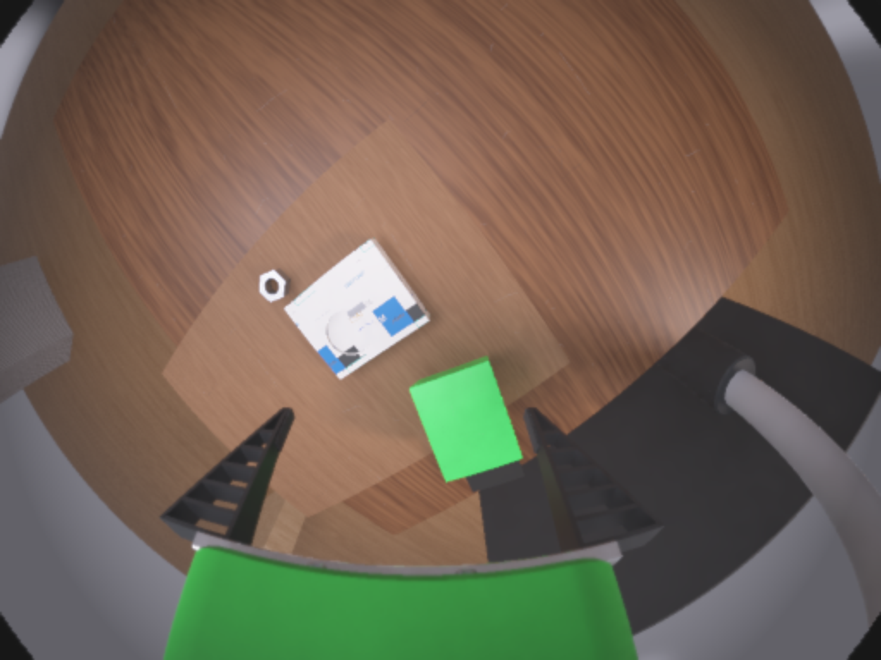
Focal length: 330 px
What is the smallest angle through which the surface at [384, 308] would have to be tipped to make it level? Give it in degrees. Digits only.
0
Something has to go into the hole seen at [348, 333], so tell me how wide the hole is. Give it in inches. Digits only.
1.6
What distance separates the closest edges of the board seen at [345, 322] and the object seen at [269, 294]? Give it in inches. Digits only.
0.4
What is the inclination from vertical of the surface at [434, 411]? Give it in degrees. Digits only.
70
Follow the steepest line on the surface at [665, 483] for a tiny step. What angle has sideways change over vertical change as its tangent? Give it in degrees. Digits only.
0
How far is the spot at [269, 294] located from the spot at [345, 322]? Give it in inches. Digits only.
3.1
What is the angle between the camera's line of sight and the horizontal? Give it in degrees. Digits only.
71
